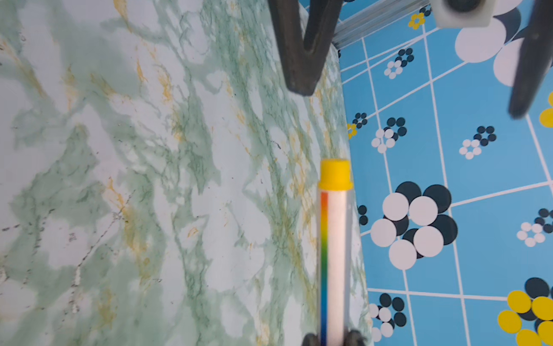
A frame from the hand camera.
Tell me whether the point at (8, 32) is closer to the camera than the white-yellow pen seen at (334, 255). no
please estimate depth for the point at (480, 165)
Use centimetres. around 47.9cm
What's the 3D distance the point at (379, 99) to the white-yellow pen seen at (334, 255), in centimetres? around 63.3cm
